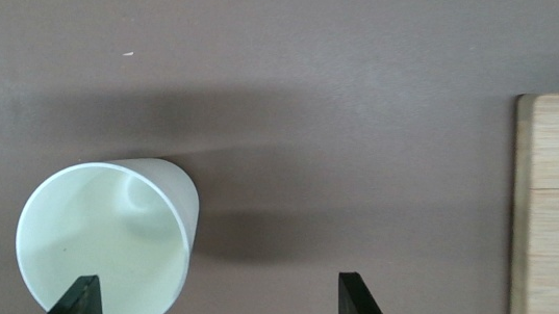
How distant is the cup at column 112, row 220 from the gripper fingertips? Reply in plain English. About 10.8 cm from the cup at column 112, row 220.
Operator here: in the gripper camera, should I jog up or down to aim at the wooden cutting board at column 542, row 309? Reply in plain English. I'd say down.
how far ahead along the gripper direction is the wooden cutting board at column 542, row 309
Reply in plain English. The wooden cutting board at column 542, row 309: 5.7 cm.
Could you tell me how far to the left or right the wooden cutting board at column 542, row 309 is from the fingers? Reply in plain English. Around 18.1 cm right.
